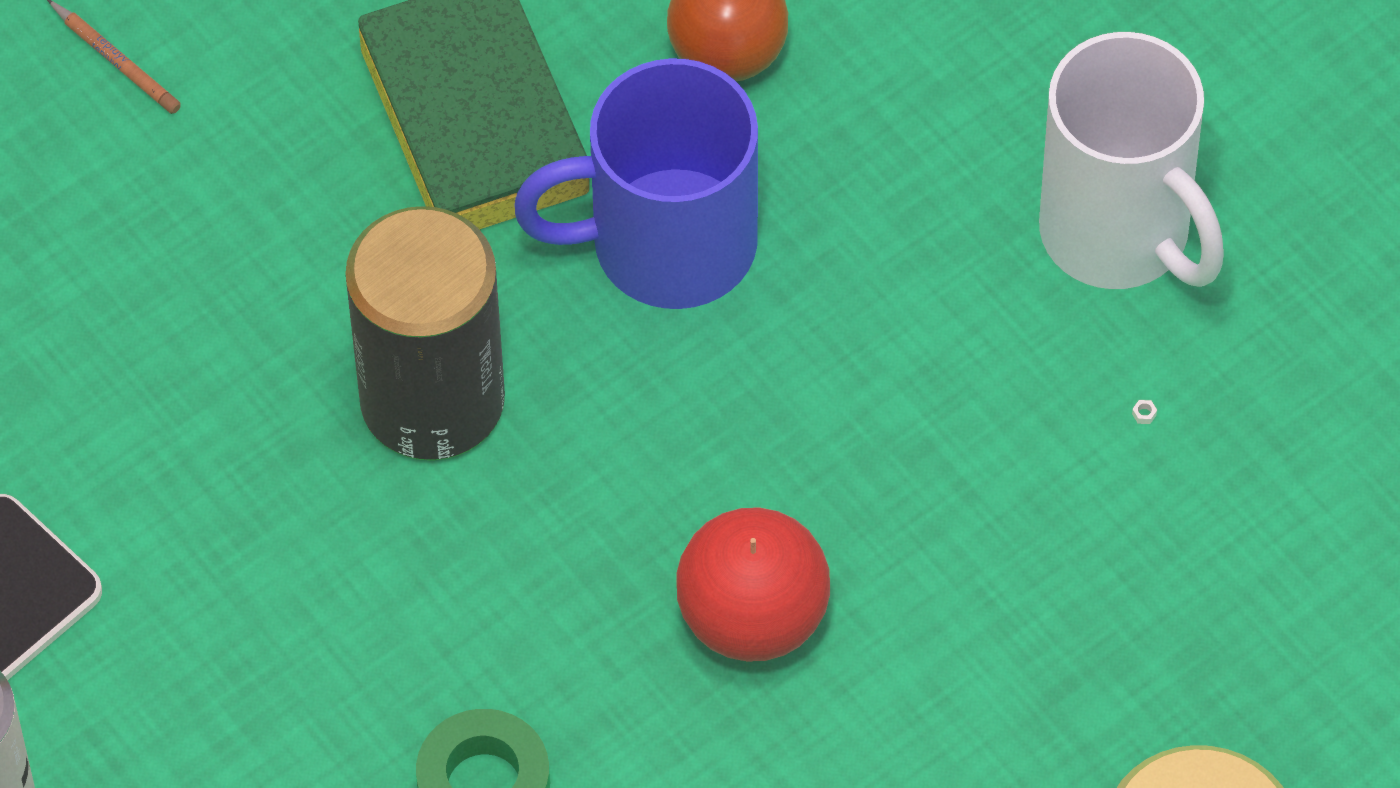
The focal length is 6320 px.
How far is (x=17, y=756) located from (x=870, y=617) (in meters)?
0.40

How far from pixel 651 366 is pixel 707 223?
0.08 meters

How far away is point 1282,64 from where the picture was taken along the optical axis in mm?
2963

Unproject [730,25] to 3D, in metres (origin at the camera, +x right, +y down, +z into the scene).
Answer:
(0.014, -0.170, 2.915)

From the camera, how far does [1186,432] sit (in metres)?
2.87

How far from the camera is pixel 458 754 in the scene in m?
2.78

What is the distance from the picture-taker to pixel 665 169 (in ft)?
9.62

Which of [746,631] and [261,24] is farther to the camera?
[261,24]

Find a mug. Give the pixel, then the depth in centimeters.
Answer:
[663, 185], 292.9 centimeters

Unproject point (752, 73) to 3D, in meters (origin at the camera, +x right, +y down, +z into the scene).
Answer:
(0.024, -0.149, 2.936)

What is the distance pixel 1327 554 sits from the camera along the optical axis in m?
2.84

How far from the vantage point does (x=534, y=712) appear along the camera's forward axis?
2802 mm

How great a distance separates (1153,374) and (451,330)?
0.34 meters

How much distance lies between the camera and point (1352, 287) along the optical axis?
290.4cm

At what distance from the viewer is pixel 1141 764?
2.75m

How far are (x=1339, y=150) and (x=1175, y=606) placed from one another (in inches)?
9.94
